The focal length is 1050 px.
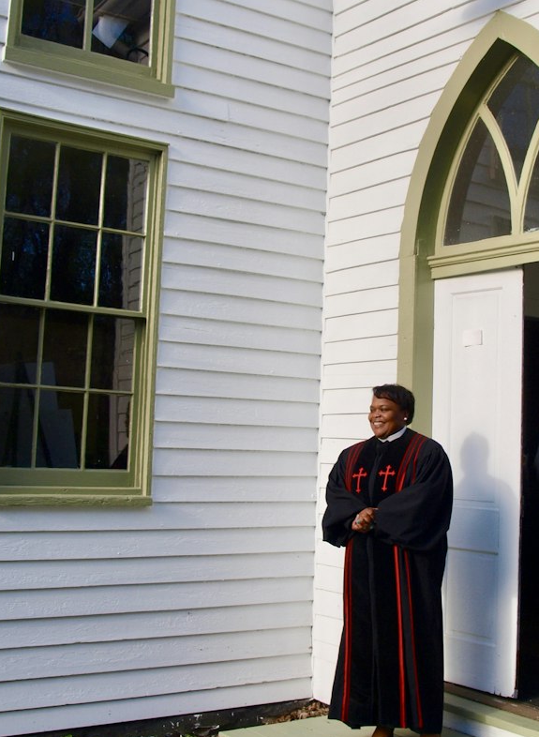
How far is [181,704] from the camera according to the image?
614 cm

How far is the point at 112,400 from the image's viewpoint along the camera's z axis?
610cm

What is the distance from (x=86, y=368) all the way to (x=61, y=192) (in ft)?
3.31

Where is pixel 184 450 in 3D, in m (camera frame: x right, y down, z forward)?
(-0.50, 0.48, 6.26)

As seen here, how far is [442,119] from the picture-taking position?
5.92 meters

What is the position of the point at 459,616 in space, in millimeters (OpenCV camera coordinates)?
(1047, 1363, 5736)

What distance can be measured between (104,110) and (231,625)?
3.13 m

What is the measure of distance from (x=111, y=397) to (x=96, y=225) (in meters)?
0.99

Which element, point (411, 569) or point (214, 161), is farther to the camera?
point (214, 161)

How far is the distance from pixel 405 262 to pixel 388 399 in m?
1.25

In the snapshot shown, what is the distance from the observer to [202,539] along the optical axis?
629 cm

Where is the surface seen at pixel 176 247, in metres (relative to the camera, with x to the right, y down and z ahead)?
(-0.55, -0.73, 6.29)

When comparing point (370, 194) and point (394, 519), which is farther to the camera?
point (370, 194)

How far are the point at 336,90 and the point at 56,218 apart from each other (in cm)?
215

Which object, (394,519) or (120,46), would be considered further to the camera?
(120,46)

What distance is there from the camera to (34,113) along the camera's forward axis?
5.84 meters

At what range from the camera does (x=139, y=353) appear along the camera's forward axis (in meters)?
6.20

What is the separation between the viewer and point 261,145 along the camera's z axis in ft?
21.8

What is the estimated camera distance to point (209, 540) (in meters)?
6.32

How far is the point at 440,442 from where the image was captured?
602 centimetres

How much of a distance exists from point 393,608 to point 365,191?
276 centimetres
